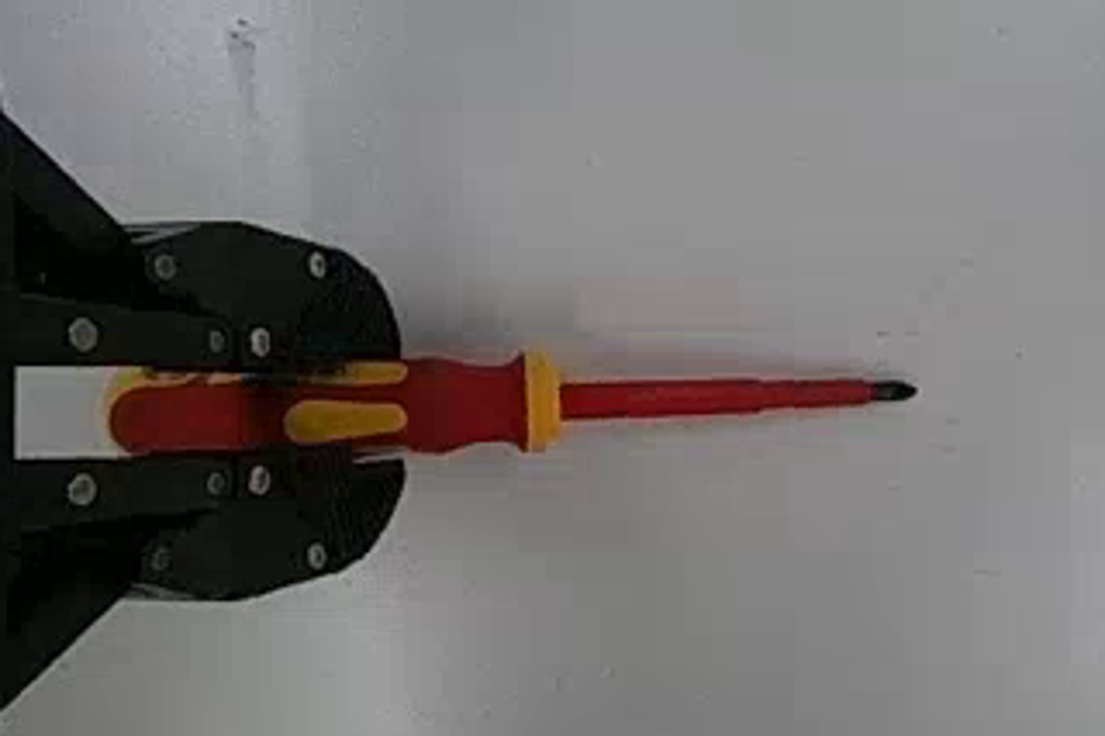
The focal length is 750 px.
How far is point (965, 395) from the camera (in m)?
0.209
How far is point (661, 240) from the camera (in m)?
0.192
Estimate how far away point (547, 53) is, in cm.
18.0
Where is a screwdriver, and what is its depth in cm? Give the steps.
Position in the image: (429, 406)
Edges: (108, 406), (906, 399)
Apparent span = √((906 - 108)² + (406 - 399)²) = 798 px
Actual span ≈ 19.2 cm
Depth = focal length · actual span / apparent span = 750 · 19.2 / 798 = 18.0 cm
